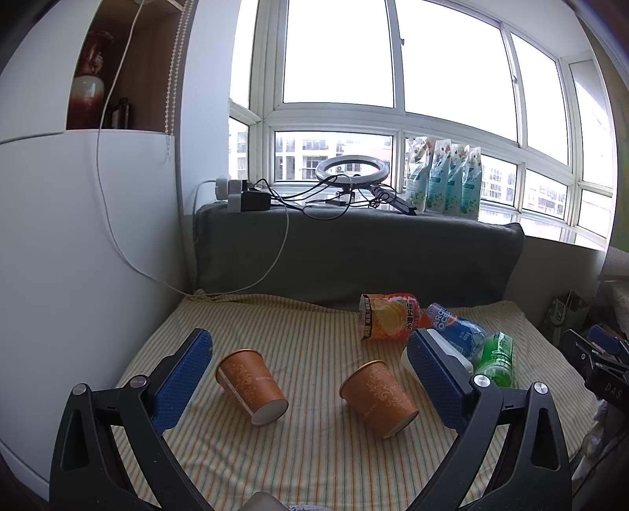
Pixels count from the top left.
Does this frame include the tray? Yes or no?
no
Where in the image do you see a striped cushion, and how far from the camera (in meters)?
(314, 451), 0.207 metres
Range to pixel (370, 127) (meters)?
approximately 1.059 metres
Which object lies further away from the lens, pixel (334, 64) or pixel (253, 400)?
pixel (334, 64)
